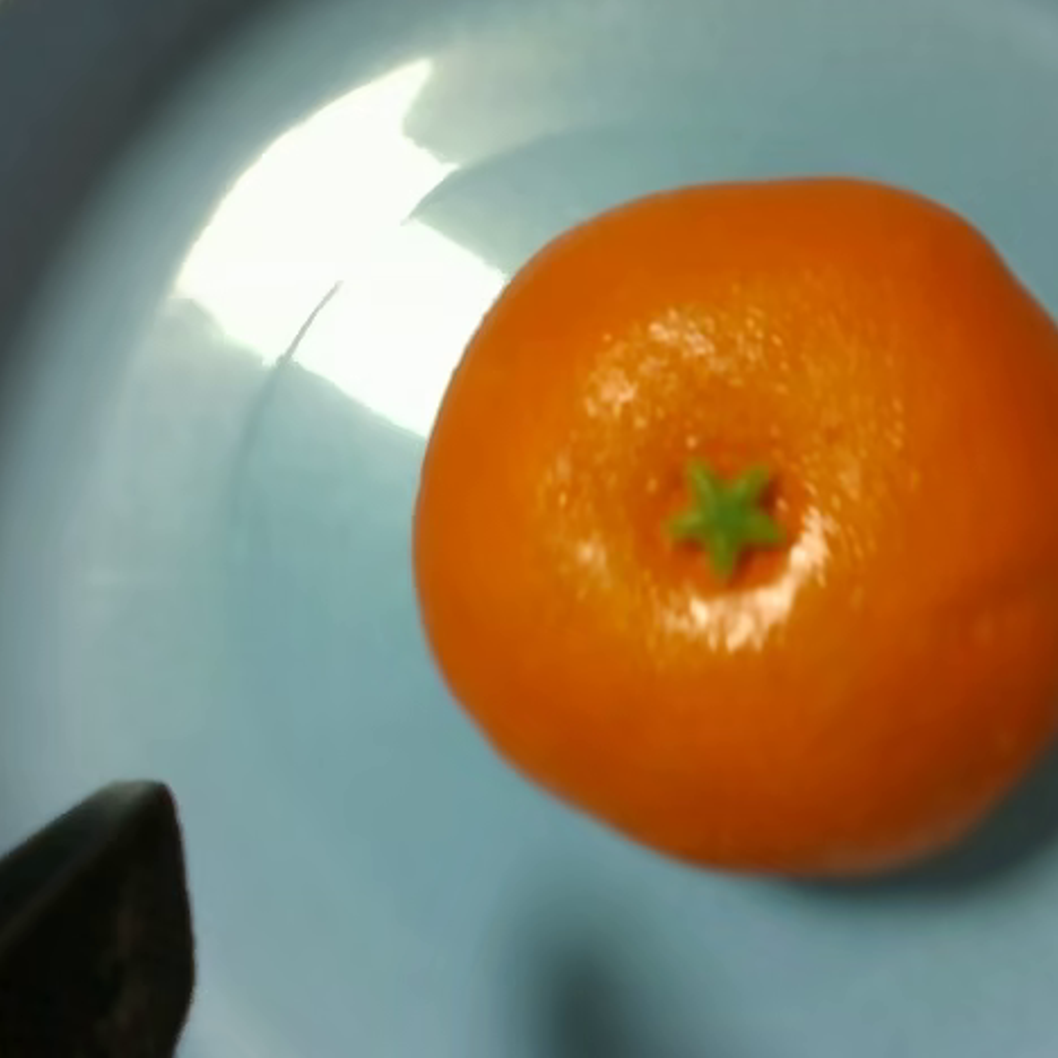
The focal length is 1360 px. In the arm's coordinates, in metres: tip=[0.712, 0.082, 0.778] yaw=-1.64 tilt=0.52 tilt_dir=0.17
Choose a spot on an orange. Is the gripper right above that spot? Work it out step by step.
Orange: at (767, 554)
Where the gripper would land: (720, 856)
Gap right in the picture: about 0.006 m
Gap up in the picture: about 0.028 m
Picture right, in the arm's axes = (cos(yaw), sin(yaw)) = (cos(-1.64), sin(-1.64)) = (-0.069, -0.998)
Picture up, in the arm's axes = (-sin(yaw), cos(yaw)) = (0.998, -0.069)
Move = gap right * picture right + gap up * picture up = 0.006 * (-0.069, -0.998) + 0.028 * (0.998, -0.069) = (0.028, -0.008) m
Target = tip + move = (0.712, 0.082) + (0.028, -0.008) = (0.740, 0.074) m
Length of the move = sqrt(0.028^2 + (-0.008)^2) = 0.029 m
Lined up (within 0.02 m)? 0.029 >= 0.02, so no
